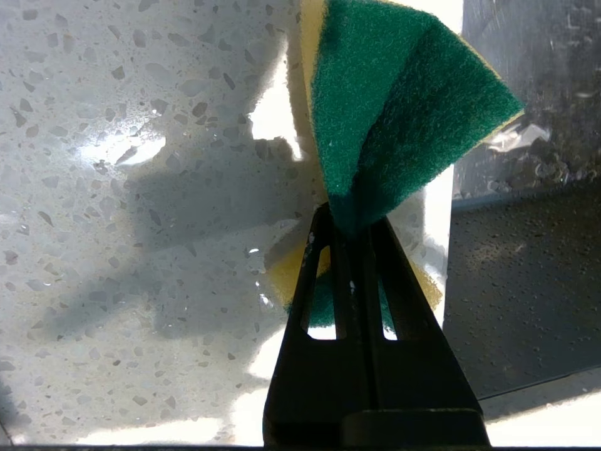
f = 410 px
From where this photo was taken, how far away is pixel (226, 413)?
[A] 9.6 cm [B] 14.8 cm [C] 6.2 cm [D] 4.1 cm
[B] 14.8 cm
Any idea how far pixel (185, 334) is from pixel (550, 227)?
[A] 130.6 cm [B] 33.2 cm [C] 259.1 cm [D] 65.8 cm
[B] 33.2 cm
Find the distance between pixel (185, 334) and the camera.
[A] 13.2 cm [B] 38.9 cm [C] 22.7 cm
[A] 13.2 cm
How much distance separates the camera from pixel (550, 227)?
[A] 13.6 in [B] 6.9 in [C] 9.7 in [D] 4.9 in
[A] 13.6 in
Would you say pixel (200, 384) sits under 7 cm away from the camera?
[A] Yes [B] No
[B] No
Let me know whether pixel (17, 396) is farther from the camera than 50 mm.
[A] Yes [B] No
[A] Yes
